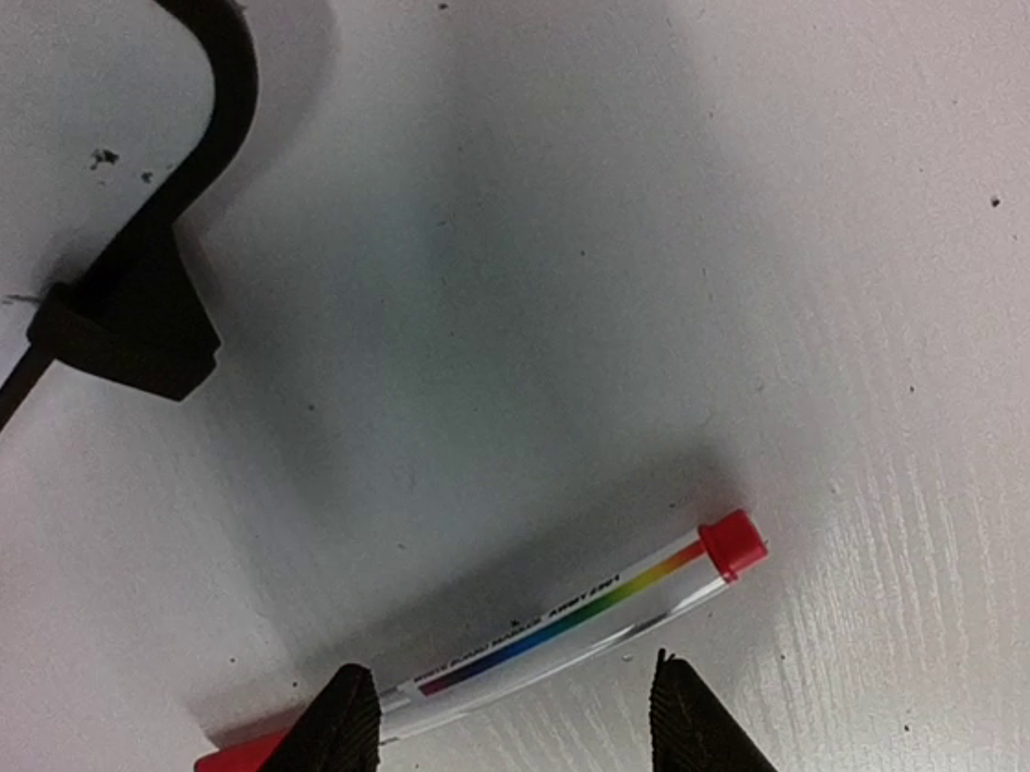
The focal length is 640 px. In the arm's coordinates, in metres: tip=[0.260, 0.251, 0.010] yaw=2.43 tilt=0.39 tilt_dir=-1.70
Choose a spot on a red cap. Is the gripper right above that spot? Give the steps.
Red cap: at (736, 548)
Where the gripper would land: (544, 648)
Offset right in the image: about 0.031 m
Offset up in the image: about 0.023 m
Image right, in the arm's axes = (cos(yaw), sin(yaw)) = (cos(2.43), sin(2.43)) = (-0.757, 0.653)
Image up, in the arm's axes = (-sin(yaw), cos(yaw)) = (-0.653, -0.757)
Move = offset right * image right + offset up * image up = 0.031 * (-0.757, 0.653) + 0.023 * (-0.653, -0.757) = (-0.038, 0.003) m
Goal = tip + move = (0.260, 0.251) + (-0.038, 0.003) = (0.222, 0.254) m
Length of the move = sqrt((-0.038)^2 + 0.003^2) = 0.038 m
Lined up (within 0.02 m)? 0.038 >= 0.02, so no
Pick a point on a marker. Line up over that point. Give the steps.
Marker: at (649, 594)
Where the gripper would land: (544, 648)
Offset right in the image: about 0.018 m
Offset up in the image: about 0.013 m
Image right, in the arm's axes = (cos(yaw), sin(yaw)) = (cos(2.43), sin(2.43)) = (-0.757, 0.653)
Image up, in the arm's axes = (-sin(yaw), cos(yaw)) = (-0.653, -0.757)
Move = offset right * image right + offset up * image up = 0.018 * (-0.757, 0.653) + 0.013 * (-0.653, -0.757) = (-0.022, 0.002) m
Goal = tip + move = (0.260, 0.251) + (-0.022, 0.002) = (0.238, 0.253) m
Length of the move = sqrt((-0.022)^2 + 0.002^2) = 0.022 m
Lined up before moving (within 0.02 m)? 0.022 >= 0.02, so no
